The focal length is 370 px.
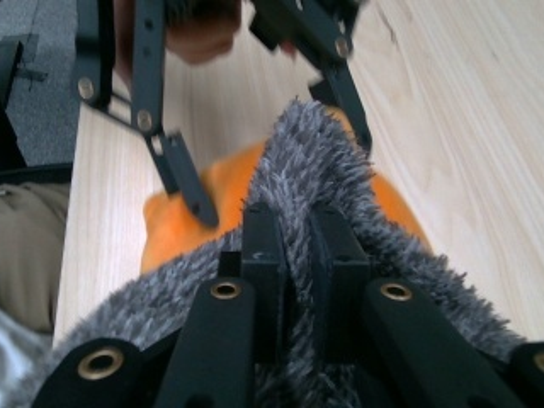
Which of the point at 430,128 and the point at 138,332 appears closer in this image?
the point at 138,332

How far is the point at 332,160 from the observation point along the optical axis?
0.10 m

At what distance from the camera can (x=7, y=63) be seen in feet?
3.80

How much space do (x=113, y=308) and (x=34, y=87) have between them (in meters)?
1.34

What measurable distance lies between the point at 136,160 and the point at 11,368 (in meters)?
0.17

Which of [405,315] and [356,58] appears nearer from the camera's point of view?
[405,315]

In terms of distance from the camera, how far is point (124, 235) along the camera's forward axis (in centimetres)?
22.3

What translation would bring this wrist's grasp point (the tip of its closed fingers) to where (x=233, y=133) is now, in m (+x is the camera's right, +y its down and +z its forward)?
(-0.031, -0.058, 0.155)

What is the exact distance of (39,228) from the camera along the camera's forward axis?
0.976ft

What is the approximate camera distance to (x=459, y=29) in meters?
0.34

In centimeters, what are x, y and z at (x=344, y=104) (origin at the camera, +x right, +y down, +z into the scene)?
(2.8, -4.0, 14.8)

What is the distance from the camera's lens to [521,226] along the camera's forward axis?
9.69 inches

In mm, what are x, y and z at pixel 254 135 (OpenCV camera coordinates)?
(-13, -50, 268)

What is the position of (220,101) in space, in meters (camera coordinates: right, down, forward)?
(-0.040, -0.079, 0.282)

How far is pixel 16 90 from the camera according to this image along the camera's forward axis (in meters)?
1.13

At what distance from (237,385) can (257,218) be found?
0.04 meters

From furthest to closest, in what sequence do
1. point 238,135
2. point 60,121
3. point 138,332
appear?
point 60,121 → point 238,135 → point 138,332

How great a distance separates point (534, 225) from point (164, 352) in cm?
26.4

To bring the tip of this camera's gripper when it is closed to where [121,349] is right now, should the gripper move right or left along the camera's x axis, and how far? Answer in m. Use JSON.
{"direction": "left", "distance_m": 0.026}

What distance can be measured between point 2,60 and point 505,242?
4.846ft

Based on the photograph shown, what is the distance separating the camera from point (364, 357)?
68 millimetres

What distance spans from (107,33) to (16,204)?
0.25 meters

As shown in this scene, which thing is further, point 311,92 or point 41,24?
point 41,24

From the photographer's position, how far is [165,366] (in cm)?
6.3

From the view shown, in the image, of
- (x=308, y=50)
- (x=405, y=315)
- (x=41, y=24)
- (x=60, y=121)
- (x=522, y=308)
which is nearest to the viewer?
(x=405, y=315)

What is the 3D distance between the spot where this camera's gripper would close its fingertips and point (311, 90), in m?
0.08

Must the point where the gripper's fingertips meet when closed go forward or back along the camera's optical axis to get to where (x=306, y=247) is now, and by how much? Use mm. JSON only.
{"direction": "back", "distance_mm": 26}
